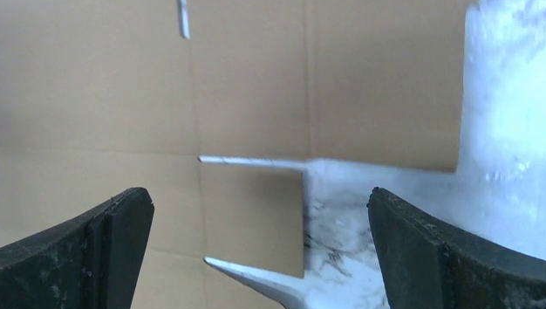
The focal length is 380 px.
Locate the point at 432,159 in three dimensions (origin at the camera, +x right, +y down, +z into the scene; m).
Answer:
(0.065, 0.002, 0.154)

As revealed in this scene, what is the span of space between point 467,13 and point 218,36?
10.6cm

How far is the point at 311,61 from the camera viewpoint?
0.539 ft

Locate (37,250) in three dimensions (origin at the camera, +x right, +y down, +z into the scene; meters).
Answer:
(-0.053, 0.022, 0.085)

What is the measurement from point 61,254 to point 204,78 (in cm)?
11.8

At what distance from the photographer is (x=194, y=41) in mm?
184

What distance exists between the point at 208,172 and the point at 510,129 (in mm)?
137

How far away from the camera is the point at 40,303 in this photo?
0.261 feet

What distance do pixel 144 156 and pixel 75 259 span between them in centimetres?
12.5

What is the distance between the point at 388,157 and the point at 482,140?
3.6 cm

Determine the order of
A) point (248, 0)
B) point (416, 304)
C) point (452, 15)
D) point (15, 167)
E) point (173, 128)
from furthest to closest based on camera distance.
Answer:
point (15, 167) > point (173, 128) > point (248, 0) > point (452, 15) > point (416, 304)

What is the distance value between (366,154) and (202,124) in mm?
83

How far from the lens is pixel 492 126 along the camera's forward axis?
14.4 cm

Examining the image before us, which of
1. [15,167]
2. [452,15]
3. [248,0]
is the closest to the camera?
[452,15]

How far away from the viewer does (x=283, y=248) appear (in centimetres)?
19.1

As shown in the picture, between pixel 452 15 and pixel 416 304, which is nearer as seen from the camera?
pixel 416 304

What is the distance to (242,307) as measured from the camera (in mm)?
210

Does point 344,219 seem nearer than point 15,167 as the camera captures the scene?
Yes

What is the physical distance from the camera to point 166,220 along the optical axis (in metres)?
0.217

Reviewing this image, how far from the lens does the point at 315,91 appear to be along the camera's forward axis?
167 millimetres

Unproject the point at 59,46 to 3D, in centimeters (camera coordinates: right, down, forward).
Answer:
(-12.5, -6.3, 21.9)

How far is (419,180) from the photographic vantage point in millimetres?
158
